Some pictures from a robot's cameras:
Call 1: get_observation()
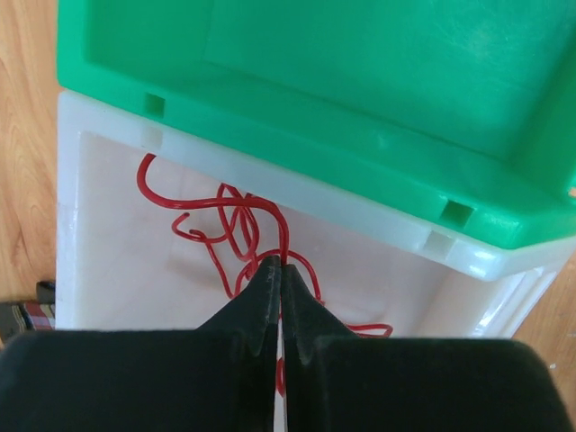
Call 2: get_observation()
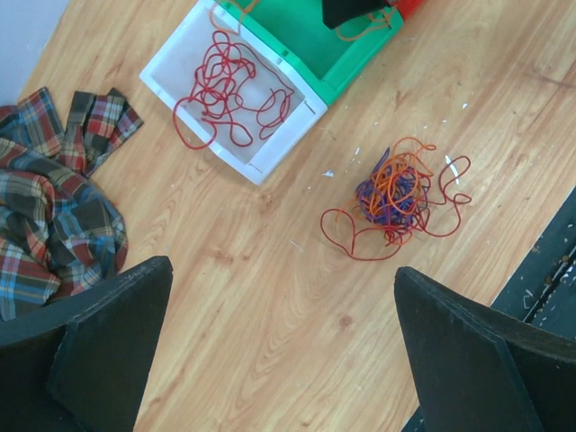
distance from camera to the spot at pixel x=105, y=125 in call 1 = 12.0 centimeters
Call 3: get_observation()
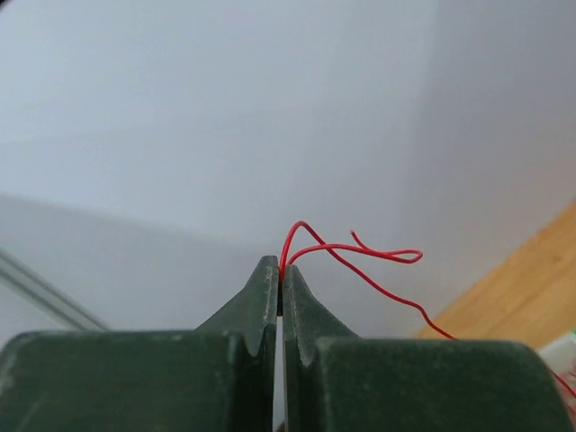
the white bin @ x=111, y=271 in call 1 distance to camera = 16.7 centimeters
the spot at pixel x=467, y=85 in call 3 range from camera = 71.2 centimeters
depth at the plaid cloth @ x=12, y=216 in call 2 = 53.0 centimeters
